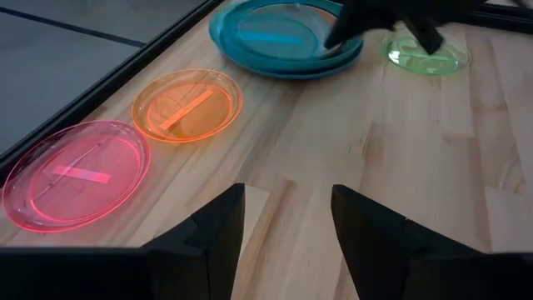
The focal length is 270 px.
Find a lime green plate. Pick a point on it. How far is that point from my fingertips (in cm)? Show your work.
Where the fingertips would meet: pixel (293, 200), depth: about 11.0 cm
Lime green plate: pixel (433, 61), depth: about 48.0 cm
Forward = object depth - fingertip depth = 48.0 - 11.0 = 37.0 cm
Right of the fingertips: about 28.6 cm
Down from the fingertips: about -18.3 cm
Distance = sqrt(forward^2 + right^2 + down^2) = sqrt(37.0^2 + 28.6^2 + (-18.3)^2) = 50.2 cm
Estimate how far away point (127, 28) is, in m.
2.355
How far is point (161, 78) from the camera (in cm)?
44.6
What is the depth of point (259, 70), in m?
0.433
